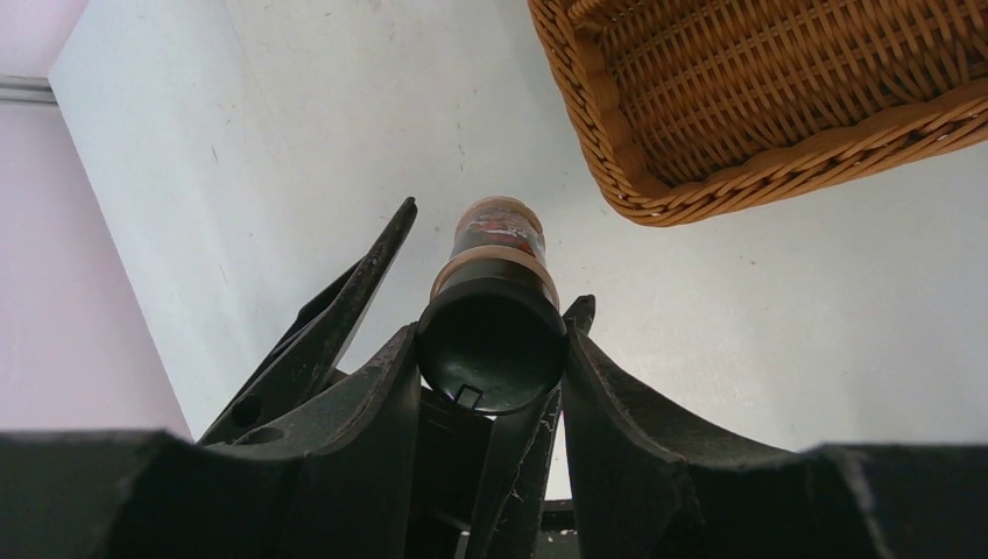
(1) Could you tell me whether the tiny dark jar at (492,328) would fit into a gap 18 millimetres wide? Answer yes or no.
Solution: no
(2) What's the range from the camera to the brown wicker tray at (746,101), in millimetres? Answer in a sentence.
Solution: The z-distance from the camera to the brown wicker tray at (746,101) is 279 millimetres.
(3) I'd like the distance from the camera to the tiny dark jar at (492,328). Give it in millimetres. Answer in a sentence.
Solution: The z-distance from the camera to the tiny dark jar at (492,328) is 129 millimetres.
